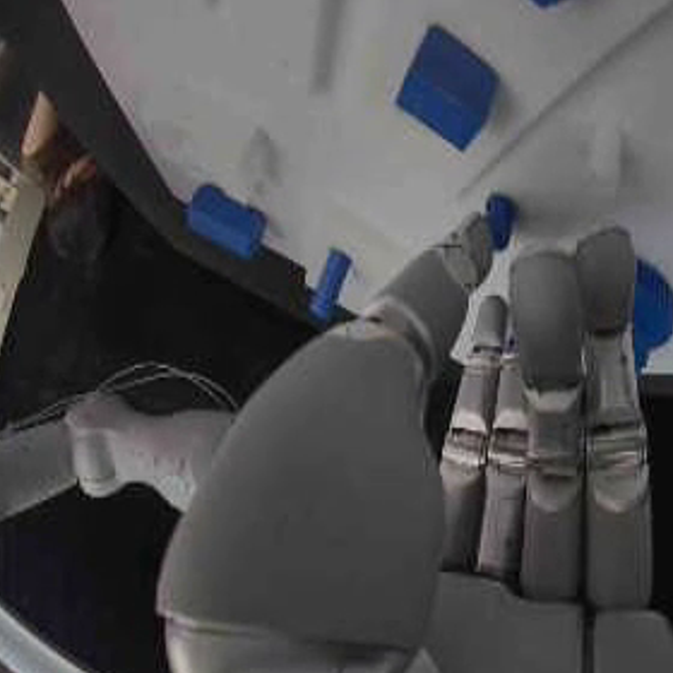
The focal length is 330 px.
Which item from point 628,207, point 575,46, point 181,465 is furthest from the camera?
point 181,465

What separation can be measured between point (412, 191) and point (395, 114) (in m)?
0.04

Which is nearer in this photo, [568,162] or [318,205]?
[568,162]

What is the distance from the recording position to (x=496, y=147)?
87 mm

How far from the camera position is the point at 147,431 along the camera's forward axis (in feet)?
1.31

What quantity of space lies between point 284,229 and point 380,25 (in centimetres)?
18.7

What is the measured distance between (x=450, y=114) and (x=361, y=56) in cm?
4.4

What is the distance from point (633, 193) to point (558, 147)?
0.091ft

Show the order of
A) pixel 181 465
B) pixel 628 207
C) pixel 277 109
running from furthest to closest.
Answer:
pixel 181 465, pixel 277 109, pixel 628 207

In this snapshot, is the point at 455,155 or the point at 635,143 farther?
the point at 455,155

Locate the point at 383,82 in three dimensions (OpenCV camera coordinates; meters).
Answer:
(0.012, -0.067, 0.096)

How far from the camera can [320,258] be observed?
0.850 ft

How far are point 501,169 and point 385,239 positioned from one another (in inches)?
3.37

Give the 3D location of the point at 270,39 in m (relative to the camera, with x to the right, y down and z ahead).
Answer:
(-0.026, -0.081, 0.097)

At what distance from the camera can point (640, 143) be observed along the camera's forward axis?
0.06 metres

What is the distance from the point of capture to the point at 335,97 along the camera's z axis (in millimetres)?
115

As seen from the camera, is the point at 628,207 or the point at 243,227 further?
the point at 243,227

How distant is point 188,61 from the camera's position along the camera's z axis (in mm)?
126

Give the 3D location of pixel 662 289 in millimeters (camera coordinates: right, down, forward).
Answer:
(120, -19, 81)

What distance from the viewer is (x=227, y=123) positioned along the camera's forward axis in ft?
0.52

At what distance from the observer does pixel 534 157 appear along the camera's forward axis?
8.8 centimetres

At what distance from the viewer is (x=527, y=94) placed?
6.6 centimetres

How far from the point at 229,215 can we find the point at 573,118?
228mm
